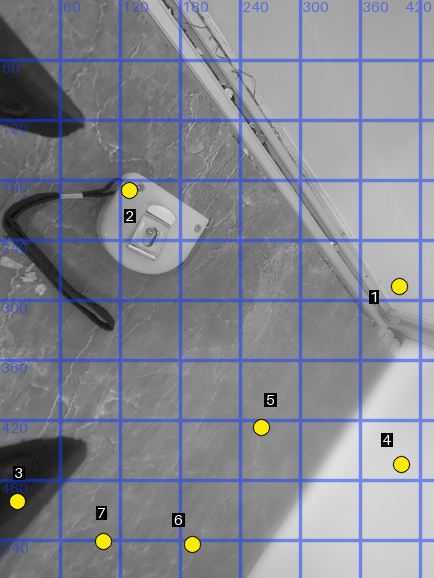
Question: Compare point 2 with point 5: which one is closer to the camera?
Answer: point 2

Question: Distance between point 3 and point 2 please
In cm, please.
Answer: 15.4 cm

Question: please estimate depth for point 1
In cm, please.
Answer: 40.3 cm

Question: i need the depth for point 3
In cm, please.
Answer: 7.3 cm

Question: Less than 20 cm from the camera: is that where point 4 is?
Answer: no

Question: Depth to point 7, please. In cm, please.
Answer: 27.5 cm

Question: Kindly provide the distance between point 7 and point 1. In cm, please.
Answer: 41.1 cm

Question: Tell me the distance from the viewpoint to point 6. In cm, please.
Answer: 33.2 cm

